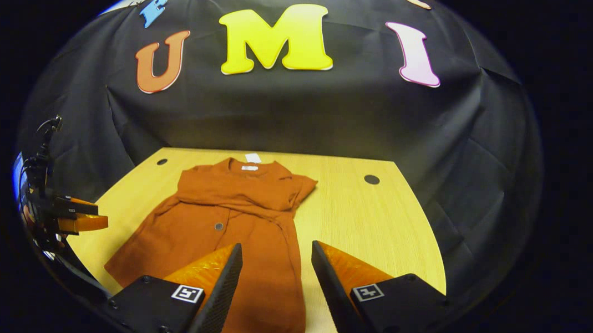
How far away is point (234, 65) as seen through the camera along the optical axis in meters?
0.463

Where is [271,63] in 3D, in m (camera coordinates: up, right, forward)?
(0.356, -0.066, 0.458)

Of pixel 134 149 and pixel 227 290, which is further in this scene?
pixel 134 149

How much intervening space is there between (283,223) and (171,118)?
655 mm

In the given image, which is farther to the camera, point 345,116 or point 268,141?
point 268,141

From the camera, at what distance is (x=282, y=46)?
0.422 m

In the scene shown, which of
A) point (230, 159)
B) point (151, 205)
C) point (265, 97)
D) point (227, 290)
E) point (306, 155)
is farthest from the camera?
point (306, 155)

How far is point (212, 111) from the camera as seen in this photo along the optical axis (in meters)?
0.569

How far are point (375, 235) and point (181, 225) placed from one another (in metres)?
0.446

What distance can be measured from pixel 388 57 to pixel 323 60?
213 millimetres

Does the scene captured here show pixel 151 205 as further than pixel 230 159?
No

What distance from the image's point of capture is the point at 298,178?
52.9cm

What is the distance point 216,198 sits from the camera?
0.405 m

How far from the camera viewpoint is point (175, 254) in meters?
0.252

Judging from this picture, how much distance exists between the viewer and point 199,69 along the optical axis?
0.469m

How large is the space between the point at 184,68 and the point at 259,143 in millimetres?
455

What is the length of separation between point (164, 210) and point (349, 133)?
0.642 metres

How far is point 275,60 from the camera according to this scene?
0.450 metres

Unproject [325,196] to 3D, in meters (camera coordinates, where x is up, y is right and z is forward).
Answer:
(-0.093, 0.081, 0.485)

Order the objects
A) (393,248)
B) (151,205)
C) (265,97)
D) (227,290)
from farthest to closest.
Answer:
1. (265,97)
2. (151,205)
3. (393,248)
4. (227,290)

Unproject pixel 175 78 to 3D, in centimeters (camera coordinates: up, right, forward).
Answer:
(38.8, -44.4, 48.1)

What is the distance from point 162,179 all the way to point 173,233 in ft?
1.012

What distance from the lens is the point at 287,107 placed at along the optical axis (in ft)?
1.804
